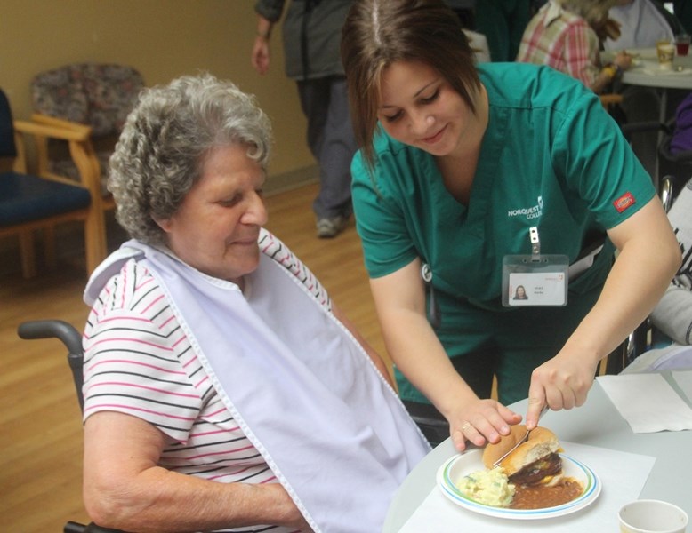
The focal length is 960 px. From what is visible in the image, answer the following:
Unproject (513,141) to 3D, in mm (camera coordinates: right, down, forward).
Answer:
(310, -231, 1771)

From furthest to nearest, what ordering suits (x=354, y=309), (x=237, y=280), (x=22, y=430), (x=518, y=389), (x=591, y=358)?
(x=354, y=309), (x=22, y=430), (x=518, y=389), (x=237, y=280), (x=591, y=358)

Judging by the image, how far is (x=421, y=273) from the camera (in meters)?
1.87

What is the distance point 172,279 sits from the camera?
1559mm

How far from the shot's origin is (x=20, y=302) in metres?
4.33

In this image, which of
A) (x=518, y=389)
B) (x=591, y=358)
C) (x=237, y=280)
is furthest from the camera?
(x=518, y=389)

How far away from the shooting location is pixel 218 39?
18.6ft

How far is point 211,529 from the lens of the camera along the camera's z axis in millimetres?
1436

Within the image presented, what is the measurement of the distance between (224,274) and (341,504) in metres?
0.44

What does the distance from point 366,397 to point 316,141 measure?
3679 mm

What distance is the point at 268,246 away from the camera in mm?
1860

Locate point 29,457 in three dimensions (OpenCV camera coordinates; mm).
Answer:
(-989, 600, 2994)

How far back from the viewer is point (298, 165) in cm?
631

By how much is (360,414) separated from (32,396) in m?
2.04

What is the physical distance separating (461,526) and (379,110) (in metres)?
0.71

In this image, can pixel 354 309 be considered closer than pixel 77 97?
Yes

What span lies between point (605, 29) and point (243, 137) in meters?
3.83

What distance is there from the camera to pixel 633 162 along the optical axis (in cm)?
168

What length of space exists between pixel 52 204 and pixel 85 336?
281 centimetres

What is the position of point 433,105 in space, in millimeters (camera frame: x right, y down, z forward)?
(146, -268, 1591)

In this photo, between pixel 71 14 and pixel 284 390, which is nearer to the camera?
pixel 284 390

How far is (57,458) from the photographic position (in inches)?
117

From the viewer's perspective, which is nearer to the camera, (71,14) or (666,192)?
(666,192)
